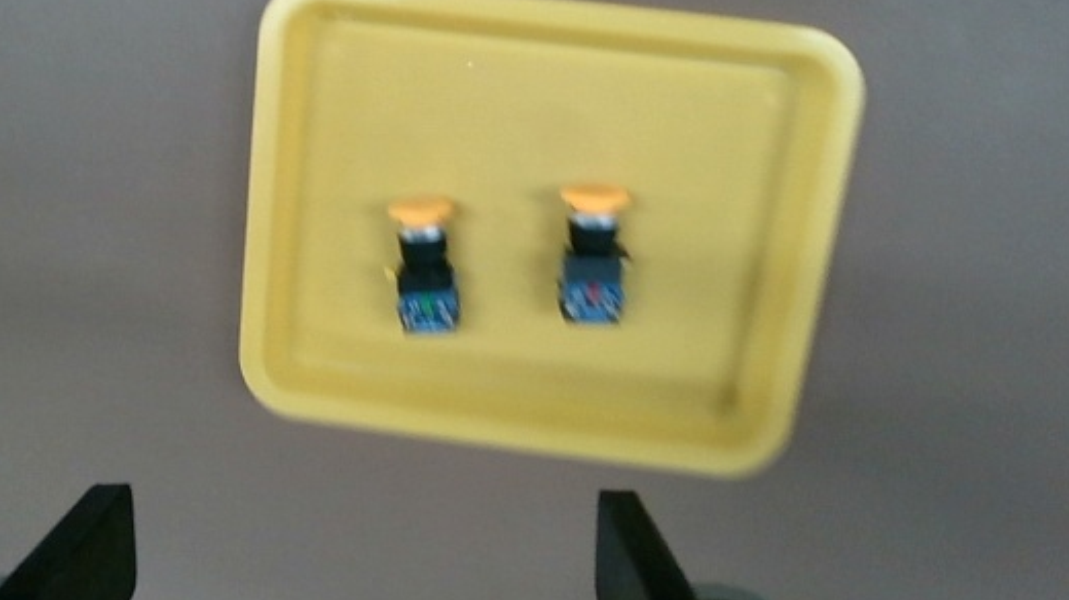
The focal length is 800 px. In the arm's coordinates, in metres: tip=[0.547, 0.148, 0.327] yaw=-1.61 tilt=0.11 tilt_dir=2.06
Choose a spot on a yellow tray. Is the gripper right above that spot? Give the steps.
Yellow tray: pixel (488, 99)
Going straight down, the gripper lands at: (454, 226)
Error right in the picture ≈ 0.021 m
Error up in the picture ≈ 0.077 m
Picture right, in the arm's axes = (cos(yaw), sin(yaw)) = (cos(-1.61), sin(-1.61)) = (-0.039, -0.999)
Picture up, in the arm's axes = (-sin(yaw), cos(yaw)) = (0.999, -0.039)
Move = error right × picture right + error up × picture up = 0.021 × (-0.039, -0.999) + 0.077 × (0.999, -0.039) = (0.076, -0.024) m
Target = tip + move = (0.547, 0.148) + (0.076, -0.024) = (0.623, 0.124) m
Length of the move = √(0.076² + (-0.024)²) = 0.080 m
Lined up (within 0.02 m)? 0.080 ≥ 0.02, so no
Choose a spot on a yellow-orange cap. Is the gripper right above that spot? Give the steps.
Yellow-orange cap: pixel (588, 198)
Going straight down, the gripper lands at: (454, 226)
Error right in the picture ≈ 0.079 m
Error up in the picture ≈ 0.020 m
Picture right, in the arm's axes = (cos(yaw), sin(yaw)) = (cos(-1.61), sin(-1.61)) = (-0.039, -0.999)
Picture up, in the arm's axes = (-sin(yaw), cos(yaw)) = (0.999, -0.039)
Move = error right × picture right + error up × picture up = 0.079 × (-0.039, -0.999) + 0.020 × (0.999, -0.039) = (0.017, -0.080) m
Target = tip + move = (0.547, 0.148) + (0.017, -0.080) = (0.564, 0.068) m
Length of the move = √(0.017² + (-0.080)²) = 0.082 m
Lined up (within 0.02 m)? 0.082 ≥ 0.02, so no
